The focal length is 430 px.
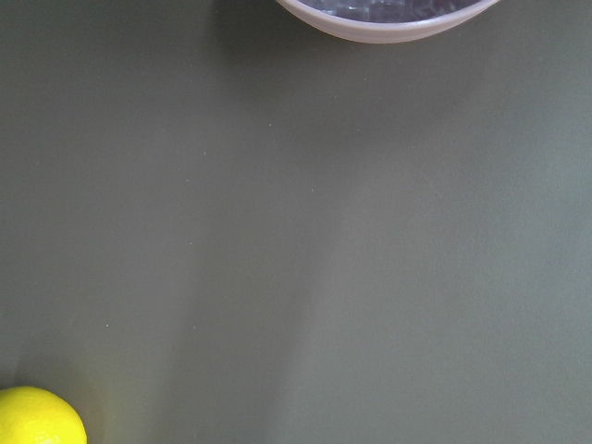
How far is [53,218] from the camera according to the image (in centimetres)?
33.6

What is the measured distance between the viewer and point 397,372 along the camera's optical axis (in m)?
0.315

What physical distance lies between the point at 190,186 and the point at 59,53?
14.6cm

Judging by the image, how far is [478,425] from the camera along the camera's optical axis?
12.22 inches

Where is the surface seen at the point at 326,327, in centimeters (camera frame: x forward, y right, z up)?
(31.9, 2.2, -8.0)

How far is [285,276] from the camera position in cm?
32.0

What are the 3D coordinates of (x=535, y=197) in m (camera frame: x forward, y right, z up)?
(0.300, 0.167, 0.016)

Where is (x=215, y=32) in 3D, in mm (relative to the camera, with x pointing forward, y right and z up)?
(317, -60, 139)

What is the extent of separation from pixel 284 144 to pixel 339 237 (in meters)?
0.080

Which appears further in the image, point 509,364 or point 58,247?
point 58,247

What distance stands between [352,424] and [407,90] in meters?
0.249

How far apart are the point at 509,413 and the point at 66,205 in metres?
0.368

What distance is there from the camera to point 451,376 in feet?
1.020

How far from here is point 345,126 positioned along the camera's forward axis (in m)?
0.310

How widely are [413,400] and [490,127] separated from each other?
20.5cm

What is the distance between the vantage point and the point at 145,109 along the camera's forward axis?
32.5 cm

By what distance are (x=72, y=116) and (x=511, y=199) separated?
33.2cm

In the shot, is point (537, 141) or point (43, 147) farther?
point (43, 147)

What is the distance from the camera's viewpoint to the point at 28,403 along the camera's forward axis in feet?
1.032

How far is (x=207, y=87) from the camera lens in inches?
12.56
